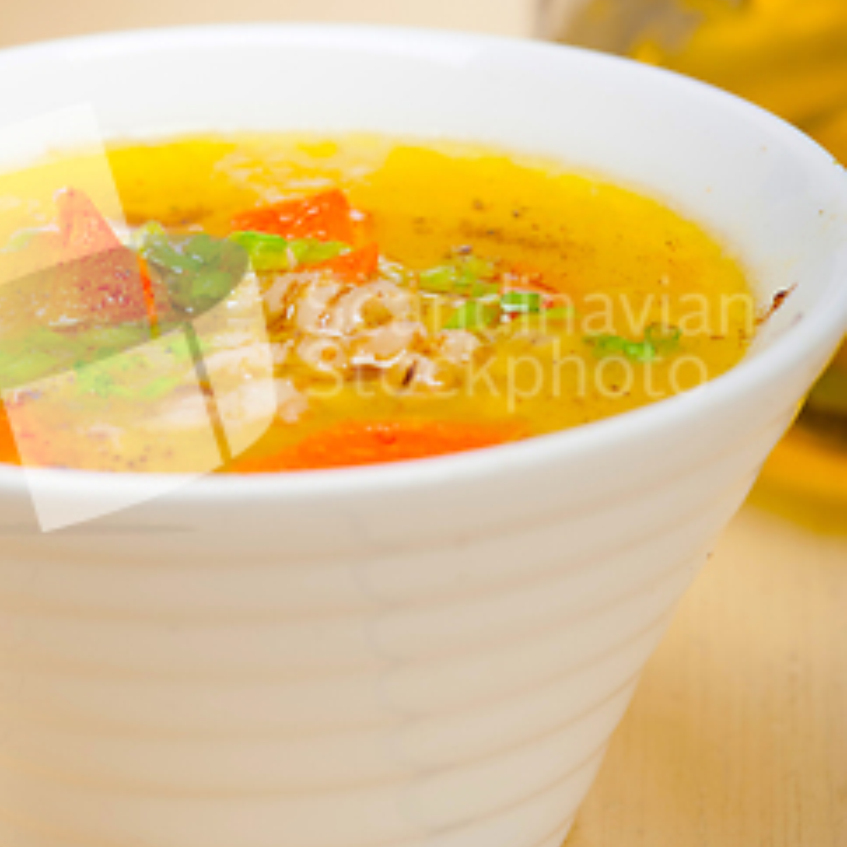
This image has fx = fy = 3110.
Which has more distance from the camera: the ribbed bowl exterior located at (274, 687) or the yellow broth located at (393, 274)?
The yellow broth
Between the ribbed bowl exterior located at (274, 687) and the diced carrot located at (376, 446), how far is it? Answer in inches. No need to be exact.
1 in
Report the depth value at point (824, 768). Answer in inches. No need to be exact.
15 in
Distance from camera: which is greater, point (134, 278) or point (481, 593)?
Point (134, 278)
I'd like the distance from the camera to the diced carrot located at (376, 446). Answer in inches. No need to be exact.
13 in
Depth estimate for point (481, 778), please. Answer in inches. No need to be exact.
13 in
